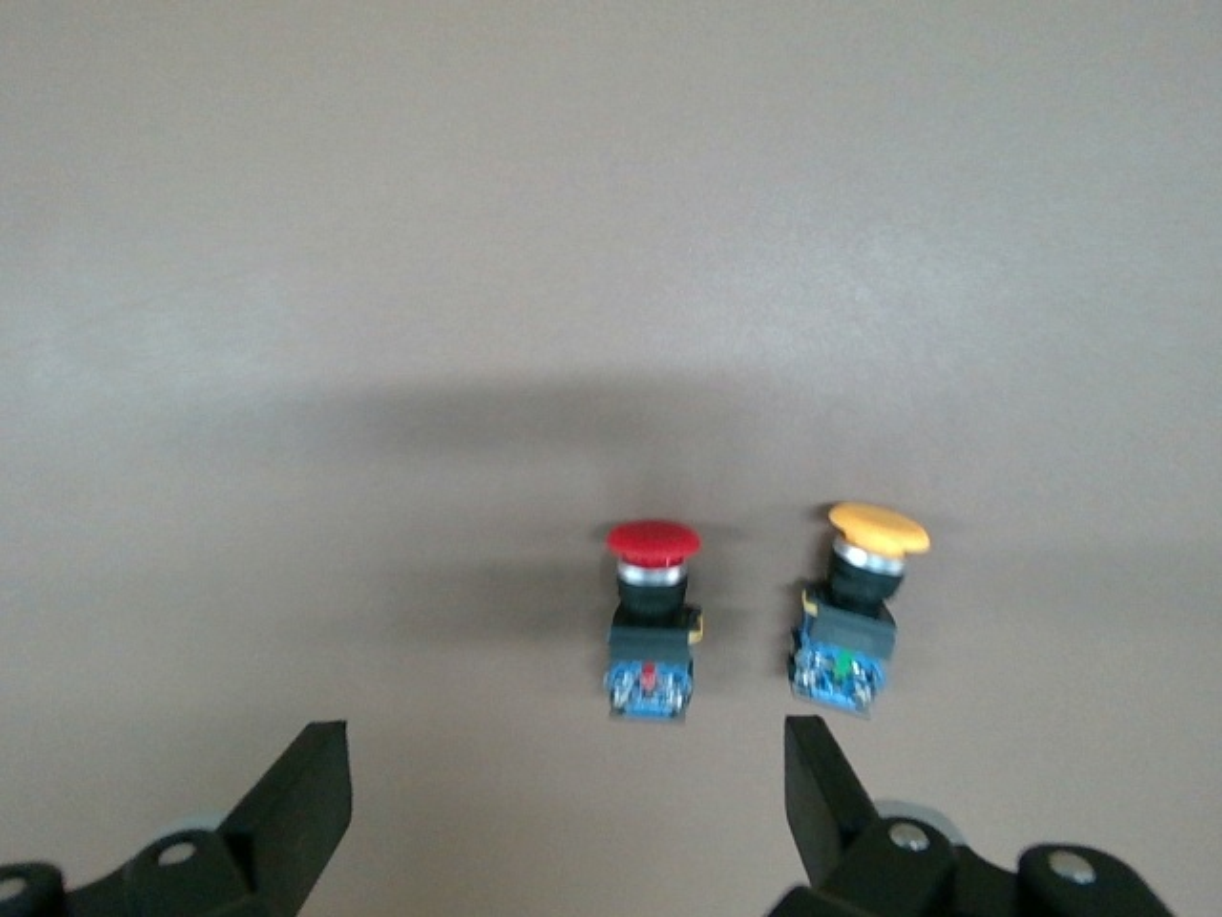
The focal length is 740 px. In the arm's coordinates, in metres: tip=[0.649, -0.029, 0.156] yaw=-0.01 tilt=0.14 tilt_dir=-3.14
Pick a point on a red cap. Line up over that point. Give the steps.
Red cap: pixel (652, 543)
Where the gripper would land: (632, 571)
Offset right in the image: about 0.008 m
Offset up in the image: about 0.010 m
Image right, in the arm's axes = (cos(yaw), sin(yaw)) = (cos(-0.01), sin(-0.01)) = (1.000, -0.010)
Image up, in the arm's axes = (-sin(yaw), cos(yaw)) = (0.010, 1.000)
Move = offset right * image right + offset up * image up = 0.008 * (1.000, -0.010) + 0.010 * (0.010, 1.000) = (0.008, 0.010) m
Goal = tip + move = (0.649, -0.029) + (0.008, 0.010) = (0.657, -0.019) m
Distance to move = sqrt(0.008^2 + 0.010^2) = 0.013 m
Lined up before the move (within 0.02 m)? 0.013 < 0.02, so yes
